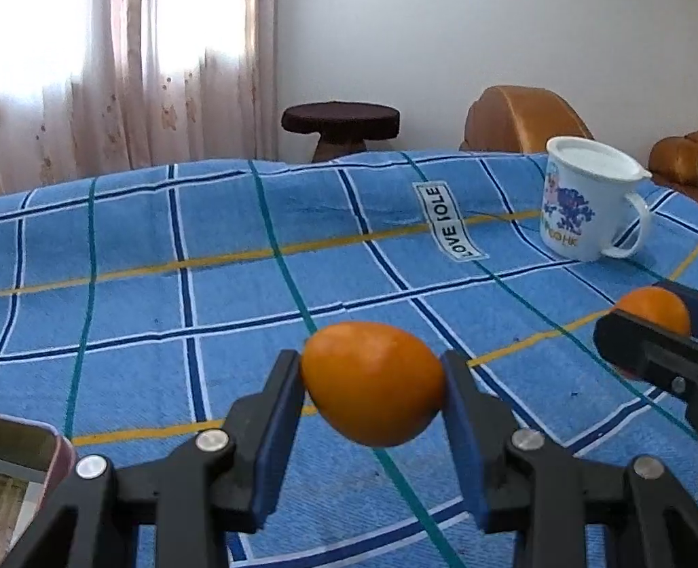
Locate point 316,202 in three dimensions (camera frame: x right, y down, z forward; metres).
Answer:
(-0.028, -0.070, 0.350)

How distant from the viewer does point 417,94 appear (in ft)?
7.326

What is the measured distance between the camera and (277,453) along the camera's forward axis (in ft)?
0.282

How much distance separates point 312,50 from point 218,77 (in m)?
0.712

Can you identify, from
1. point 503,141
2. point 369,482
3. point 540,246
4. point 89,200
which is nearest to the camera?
point 369,482

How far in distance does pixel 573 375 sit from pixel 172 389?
0.232 meters

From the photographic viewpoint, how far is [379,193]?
363 mm

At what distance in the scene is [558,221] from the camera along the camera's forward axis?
0.348 metres

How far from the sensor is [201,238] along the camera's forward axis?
32.3 centimetres

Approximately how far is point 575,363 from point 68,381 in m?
0.312

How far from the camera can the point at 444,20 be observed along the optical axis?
1.979 m

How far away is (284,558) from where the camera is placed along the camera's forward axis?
0.138 metres

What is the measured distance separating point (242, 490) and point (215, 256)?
271 millimetres

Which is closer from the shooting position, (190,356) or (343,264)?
(190,356)

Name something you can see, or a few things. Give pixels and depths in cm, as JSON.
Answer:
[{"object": "blue checked tablecloth", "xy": [145, 282], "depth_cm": 29.6}, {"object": "white printed mug", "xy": [593, 207], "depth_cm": 31.3}, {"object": "dark stool", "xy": [340, 126], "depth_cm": 188.9}]

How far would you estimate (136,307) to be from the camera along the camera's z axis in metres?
0.271

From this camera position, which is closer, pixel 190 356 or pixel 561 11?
pixel 190 356

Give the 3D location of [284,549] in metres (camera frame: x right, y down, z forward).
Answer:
(-0.027, 0.107, 0.141)
